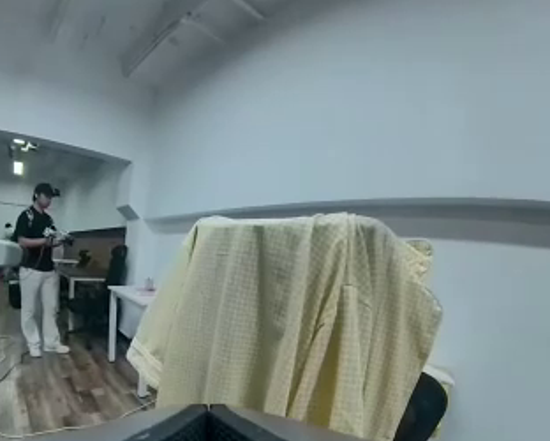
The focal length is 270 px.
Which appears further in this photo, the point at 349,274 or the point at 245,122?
the point at 245,122

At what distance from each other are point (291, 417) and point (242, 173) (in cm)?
180.0

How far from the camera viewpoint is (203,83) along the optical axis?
7.992ft

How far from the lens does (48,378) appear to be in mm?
1442

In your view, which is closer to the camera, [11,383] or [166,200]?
[11,383]

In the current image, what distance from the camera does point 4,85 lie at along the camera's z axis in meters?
1.716

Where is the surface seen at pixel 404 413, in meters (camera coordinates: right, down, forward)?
(0.185, 0.242, 0.292)

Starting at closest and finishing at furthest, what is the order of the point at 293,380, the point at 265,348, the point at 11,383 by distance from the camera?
the point at 293,380
the point at 265,348
the point at 11,383

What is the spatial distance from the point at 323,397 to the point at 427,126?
4.446 ft

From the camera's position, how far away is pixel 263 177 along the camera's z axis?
1.804 m

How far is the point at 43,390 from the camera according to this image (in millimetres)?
1257

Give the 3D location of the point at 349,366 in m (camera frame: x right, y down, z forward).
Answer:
(0.077, 0.135, 0.234)

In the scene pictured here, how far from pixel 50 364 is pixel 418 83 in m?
3.405

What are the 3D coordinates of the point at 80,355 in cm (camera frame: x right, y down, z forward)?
(-195.3, 132.9, 200.9)

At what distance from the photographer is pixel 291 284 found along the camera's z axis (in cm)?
28.3

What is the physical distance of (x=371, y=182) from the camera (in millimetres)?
1364

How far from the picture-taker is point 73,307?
2396mm

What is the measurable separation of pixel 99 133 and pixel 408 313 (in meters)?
3.202

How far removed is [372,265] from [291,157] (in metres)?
1.459

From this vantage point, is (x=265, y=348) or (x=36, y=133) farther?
(x=36, y=133)

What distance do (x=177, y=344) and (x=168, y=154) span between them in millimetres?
2670

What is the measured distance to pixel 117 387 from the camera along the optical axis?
1.640 m

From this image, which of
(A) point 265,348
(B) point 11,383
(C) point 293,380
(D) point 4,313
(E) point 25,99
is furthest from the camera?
(D) point 4,313
